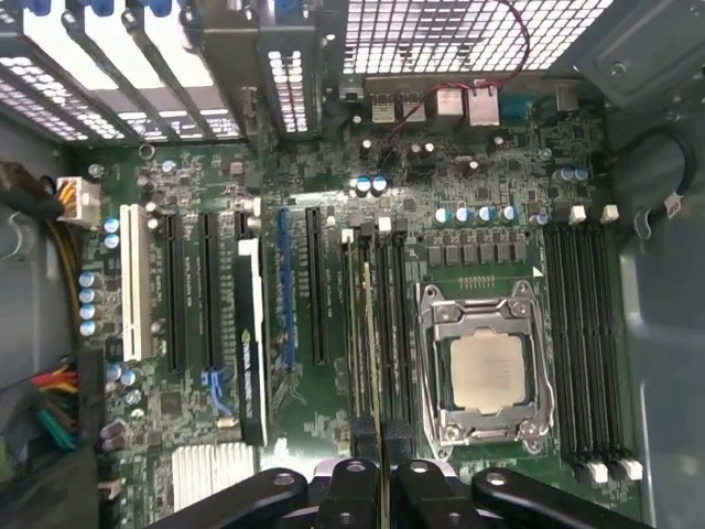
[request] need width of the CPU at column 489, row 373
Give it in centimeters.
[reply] 4.4 cm.
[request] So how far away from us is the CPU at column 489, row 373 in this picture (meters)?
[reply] 0.252 m.
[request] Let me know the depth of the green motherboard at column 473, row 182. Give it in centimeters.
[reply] 26.7 cm.
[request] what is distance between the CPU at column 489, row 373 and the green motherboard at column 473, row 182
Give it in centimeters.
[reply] 11.4 cm.
